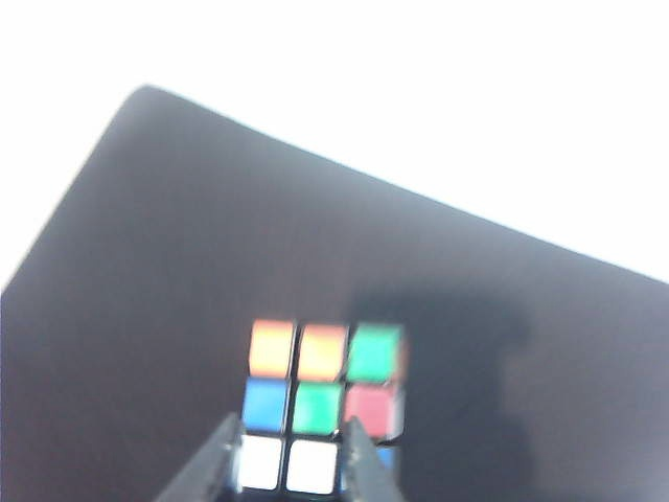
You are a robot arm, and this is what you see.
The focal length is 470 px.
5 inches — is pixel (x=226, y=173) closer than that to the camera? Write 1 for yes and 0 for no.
0
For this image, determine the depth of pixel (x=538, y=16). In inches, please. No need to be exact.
11 inches
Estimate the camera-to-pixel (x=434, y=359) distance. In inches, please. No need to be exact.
9 inches
